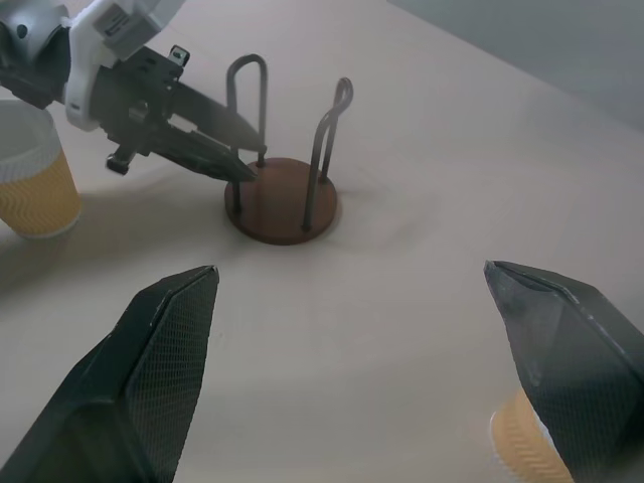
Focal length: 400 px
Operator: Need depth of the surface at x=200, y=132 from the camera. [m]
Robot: 0.29 m.
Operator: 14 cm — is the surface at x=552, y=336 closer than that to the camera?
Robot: Yes.
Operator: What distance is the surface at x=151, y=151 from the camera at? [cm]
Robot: 28 cm.
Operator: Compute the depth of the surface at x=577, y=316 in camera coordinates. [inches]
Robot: 3 in.
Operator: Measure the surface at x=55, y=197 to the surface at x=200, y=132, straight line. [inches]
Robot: 5 in.
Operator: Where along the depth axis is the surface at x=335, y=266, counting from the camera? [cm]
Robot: 34 cm.
